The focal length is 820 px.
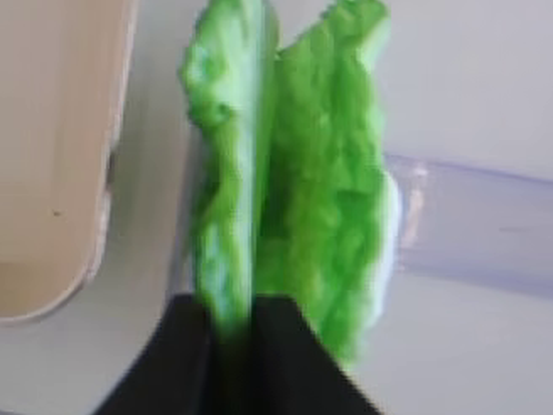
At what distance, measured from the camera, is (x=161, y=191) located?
239 mm

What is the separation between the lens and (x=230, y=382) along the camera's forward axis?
115 mm

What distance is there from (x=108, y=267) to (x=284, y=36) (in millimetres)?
85

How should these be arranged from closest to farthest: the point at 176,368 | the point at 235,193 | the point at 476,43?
1. the point at 176,368
2. the point at 235,193
3. the point at 476,43

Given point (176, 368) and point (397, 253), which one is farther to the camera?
point (397, 253)

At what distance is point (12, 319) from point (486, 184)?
0.138 m

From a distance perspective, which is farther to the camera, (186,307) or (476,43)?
(476,43)

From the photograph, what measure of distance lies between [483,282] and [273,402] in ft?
0.549

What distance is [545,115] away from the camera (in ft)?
0.775

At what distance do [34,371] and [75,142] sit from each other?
7.2 cm

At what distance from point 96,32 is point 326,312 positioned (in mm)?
124

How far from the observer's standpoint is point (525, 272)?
0.245 m

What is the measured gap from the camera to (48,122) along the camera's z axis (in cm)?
23.5

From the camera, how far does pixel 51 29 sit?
23.0cm

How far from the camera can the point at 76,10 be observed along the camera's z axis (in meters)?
0.229

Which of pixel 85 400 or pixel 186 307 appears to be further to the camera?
pixel 85 400

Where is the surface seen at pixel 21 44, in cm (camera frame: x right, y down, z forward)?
(-7.3, -4.6, 23.0)

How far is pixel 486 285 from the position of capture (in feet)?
0.807

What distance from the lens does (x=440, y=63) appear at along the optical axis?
233mm

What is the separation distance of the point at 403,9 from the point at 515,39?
1.26 inches

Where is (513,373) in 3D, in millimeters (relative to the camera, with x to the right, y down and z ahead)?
(70, 49, 251)

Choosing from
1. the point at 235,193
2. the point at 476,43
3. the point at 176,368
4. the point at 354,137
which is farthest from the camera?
the point at 476,43

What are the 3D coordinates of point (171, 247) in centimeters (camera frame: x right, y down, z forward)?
(-3.1, 1.2, 24.3)
